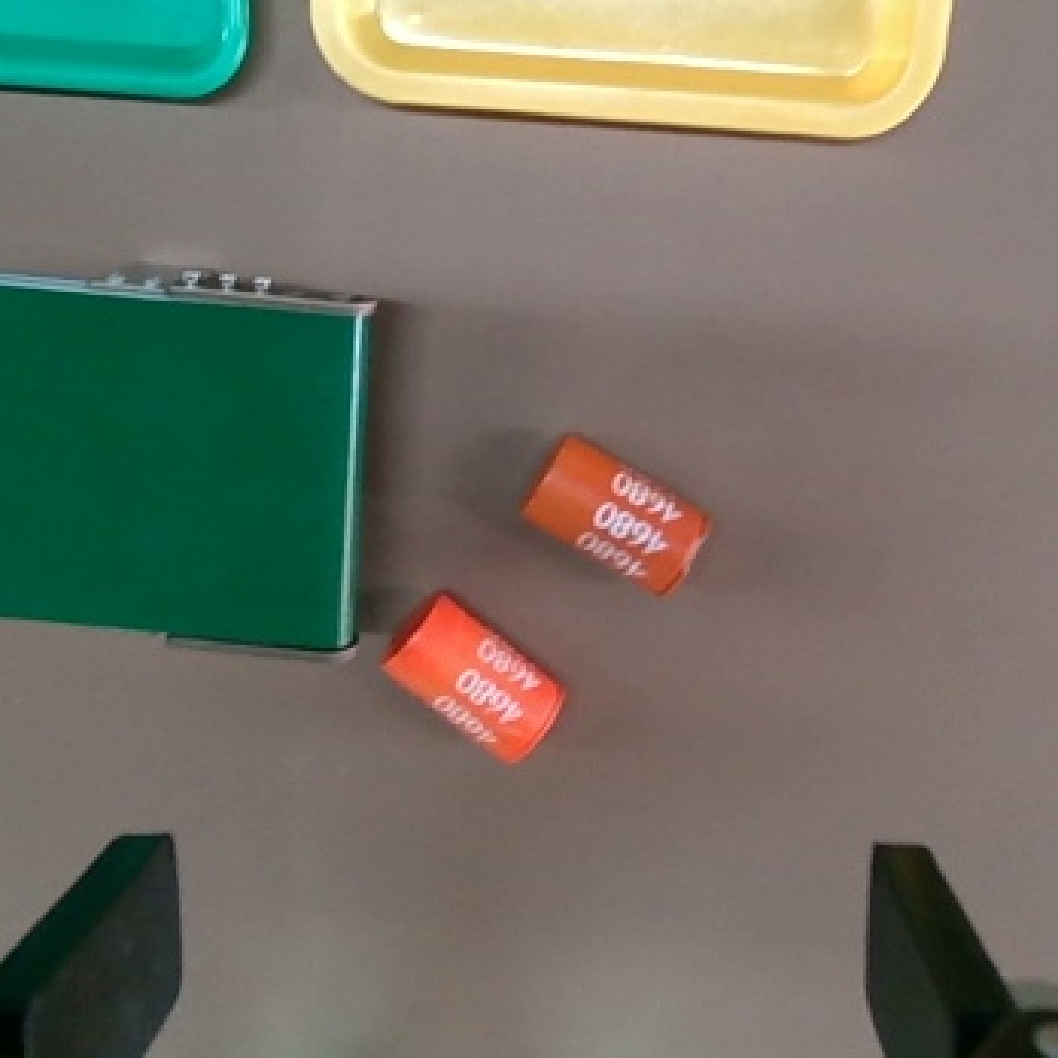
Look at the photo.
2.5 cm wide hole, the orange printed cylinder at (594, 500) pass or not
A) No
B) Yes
A

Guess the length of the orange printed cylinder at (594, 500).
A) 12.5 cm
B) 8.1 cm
B

